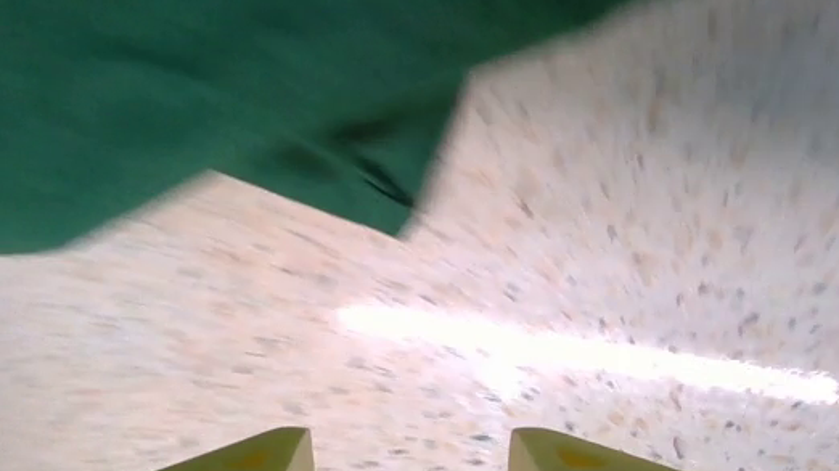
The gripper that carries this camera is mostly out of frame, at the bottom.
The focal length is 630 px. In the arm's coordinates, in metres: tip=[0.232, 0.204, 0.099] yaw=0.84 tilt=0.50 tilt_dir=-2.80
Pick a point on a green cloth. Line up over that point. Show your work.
Green cloth: pixel (126, 13)
Going straight down, the gripper lands at: (548, 287)
Error right in the picture: about -0.137 m
Error up in the picture: about 0.077 m
Picture right, in the arm's axes = (cos(yaw), sin(yaw)) = (cos(0.84), sin(0.84)) = (0.667, 0.745)
Picture up, in the arm's axes = (-sin(yaw), cos(yaw)) = (-0.745, 0.667)
Move = error right * picture right + error up * picture up = -0.137 * (0.667, 0.745) + 0.077 * (-0.745, 0.667) = (-0.149, -0.051) m
Goal = tip + move = (0.232, 0.204) + (-0.149, -0.051) = (0.083, 0.153) m
Length of the move = sqrt((-0.149)^2 + (-0.051)^2) = 0.157 m
Lined up before moving (within 0.02 m)? 0.157 >= 0.02, so no
